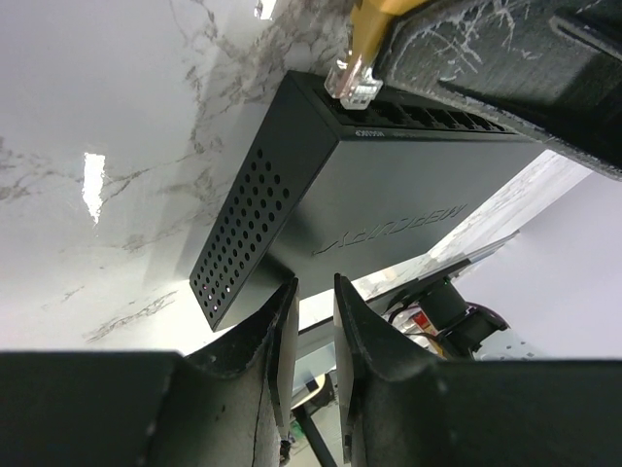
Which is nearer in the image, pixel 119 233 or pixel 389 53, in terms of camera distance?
pixel 389 53

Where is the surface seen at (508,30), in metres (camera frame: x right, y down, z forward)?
(0.039, -0.041, 0.076)

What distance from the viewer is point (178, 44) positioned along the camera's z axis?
0.242ft

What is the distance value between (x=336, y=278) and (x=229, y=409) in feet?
0.301

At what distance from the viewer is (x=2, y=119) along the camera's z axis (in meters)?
0.068

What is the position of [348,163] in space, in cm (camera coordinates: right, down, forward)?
(0.8, -1.8, 9.8)

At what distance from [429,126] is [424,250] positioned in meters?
0.126

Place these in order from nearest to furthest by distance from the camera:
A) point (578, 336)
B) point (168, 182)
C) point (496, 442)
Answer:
point (496, 442) → point (168, 182) → point (578, 336)

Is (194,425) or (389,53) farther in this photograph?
(389,53)

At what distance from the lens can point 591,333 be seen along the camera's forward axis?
28.40 inches

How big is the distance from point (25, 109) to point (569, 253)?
0.852 metres

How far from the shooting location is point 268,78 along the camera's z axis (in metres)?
0.093

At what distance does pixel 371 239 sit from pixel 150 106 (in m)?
0.101

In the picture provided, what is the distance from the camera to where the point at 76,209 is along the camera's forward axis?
9.4cm

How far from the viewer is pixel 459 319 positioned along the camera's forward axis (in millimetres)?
563

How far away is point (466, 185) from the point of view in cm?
16.3

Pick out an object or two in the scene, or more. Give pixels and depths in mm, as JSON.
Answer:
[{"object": "plug", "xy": [355, 82], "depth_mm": 87}]

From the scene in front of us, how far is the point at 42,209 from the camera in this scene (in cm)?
8.8
